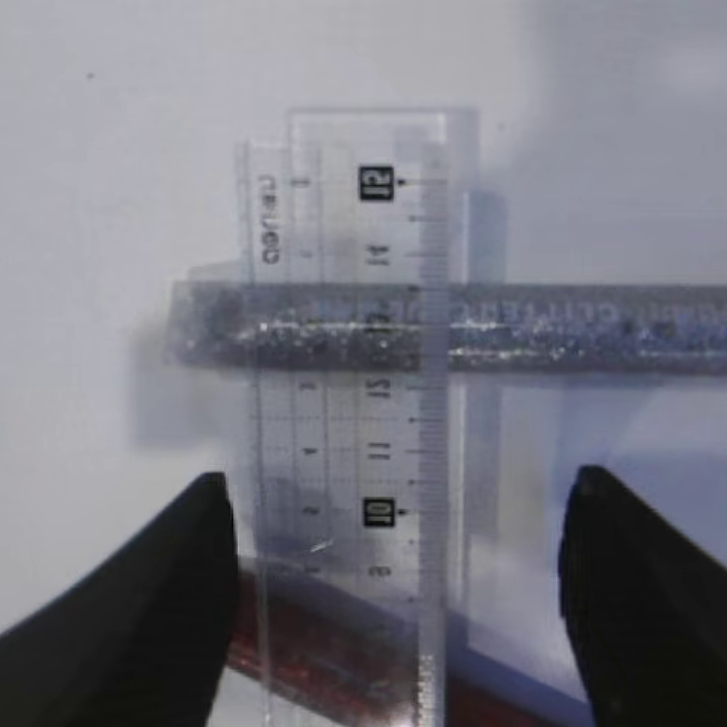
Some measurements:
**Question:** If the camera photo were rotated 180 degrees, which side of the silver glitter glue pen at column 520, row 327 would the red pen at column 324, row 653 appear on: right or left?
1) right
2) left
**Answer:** 1) right

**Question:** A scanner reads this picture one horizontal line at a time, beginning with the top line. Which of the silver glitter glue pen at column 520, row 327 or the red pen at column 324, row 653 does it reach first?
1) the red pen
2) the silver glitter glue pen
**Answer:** 2) the silver glitter glue pen

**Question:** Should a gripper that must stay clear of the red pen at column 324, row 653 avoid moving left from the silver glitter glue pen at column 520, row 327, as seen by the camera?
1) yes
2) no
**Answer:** 1) yes

